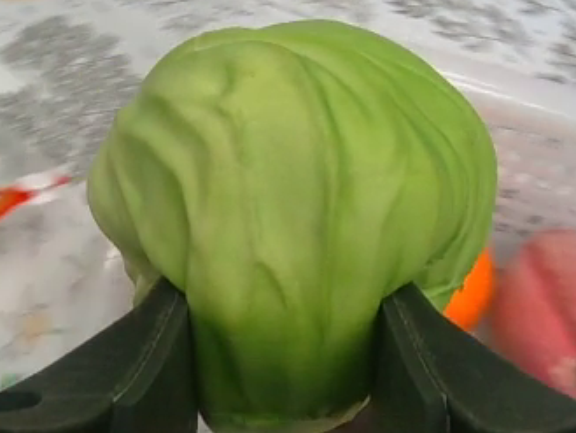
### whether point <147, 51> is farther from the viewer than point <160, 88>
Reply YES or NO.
YES

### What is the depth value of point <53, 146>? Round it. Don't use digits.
thirty-four centimetres

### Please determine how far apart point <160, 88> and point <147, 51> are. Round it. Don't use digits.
twenty-four centimetres

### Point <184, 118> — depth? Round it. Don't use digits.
twelve centimetres

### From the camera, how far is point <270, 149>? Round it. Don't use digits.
twelve centimetres

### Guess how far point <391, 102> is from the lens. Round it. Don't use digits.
thirteen centimetres

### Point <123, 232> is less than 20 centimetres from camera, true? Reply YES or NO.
YES

